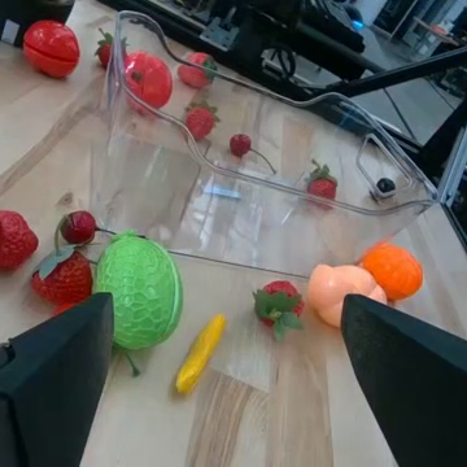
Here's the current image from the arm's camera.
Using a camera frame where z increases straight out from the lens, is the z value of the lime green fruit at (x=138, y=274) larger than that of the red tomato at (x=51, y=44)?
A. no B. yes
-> A
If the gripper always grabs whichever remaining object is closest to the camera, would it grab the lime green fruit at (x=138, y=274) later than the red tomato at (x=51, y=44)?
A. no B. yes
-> A
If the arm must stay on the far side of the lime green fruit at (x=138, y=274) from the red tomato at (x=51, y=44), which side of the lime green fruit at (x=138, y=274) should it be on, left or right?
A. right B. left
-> A
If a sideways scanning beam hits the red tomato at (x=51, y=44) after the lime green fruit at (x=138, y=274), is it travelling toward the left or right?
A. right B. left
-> B
